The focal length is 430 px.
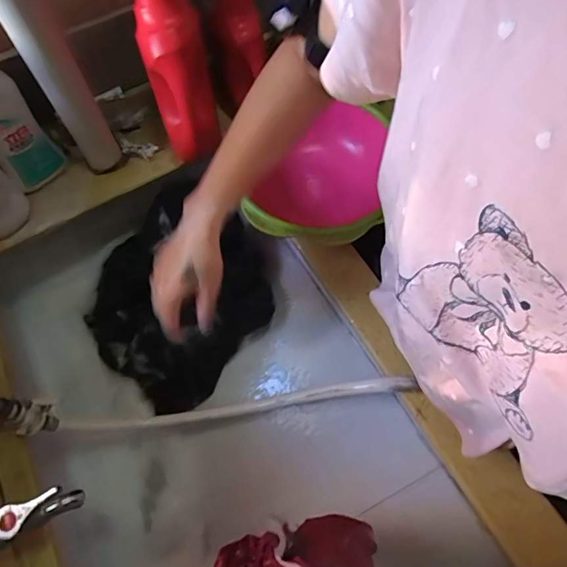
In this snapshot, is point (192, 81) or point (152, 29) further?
point (192, 81)

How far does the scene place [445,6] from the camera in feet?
0.74

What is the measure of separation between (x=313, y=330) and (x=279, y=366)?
0.09 m

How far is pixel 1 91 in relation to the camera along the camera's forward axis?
1.816ft

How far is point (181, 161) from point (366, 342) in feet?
1.37

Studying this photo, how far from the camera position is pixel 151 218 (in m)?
0.77

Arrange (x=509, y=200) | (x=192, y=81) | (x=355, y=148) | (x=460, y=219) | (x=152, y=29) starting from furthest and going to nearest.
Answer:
1. (x=355, y=148)
2. (x=192, y=81)
3. (x=152, y=29)
4. (x=460, y=219)
5. (x=509, y=200)

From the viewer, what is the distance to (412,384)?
539 millimetres

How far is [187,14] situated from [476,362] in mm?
522

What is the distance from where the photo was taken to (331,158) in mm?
652

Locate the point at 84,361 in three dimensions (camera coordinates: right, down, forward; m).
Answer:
(-0.339, 0.131, 0.710)

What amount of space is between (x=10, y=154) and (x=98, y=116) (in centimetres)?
14.6

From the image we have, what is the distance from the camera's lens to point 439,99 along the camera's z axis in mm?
255

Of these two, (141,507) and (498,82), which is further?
(141,507)

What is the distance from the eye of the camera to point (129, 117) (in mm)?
724

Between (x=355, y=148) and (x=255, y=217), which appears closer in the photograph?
(x=255, y=217)

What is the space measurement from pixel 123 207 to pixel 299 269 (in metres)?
0.32

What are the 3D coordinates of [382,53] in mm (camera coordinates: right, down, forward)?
(68, -158, 291)

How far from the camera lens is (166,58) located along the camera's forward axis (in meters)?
0.53

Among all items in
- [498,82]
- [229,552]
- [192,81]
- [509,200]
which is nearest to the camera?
[498,82]

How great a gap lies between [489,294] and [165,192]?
0.59 meters

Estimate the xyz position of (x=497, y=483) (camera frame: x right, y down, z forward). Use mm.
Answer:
(239, 225, 509)

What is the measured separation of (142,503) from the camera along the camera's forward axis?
0.67m
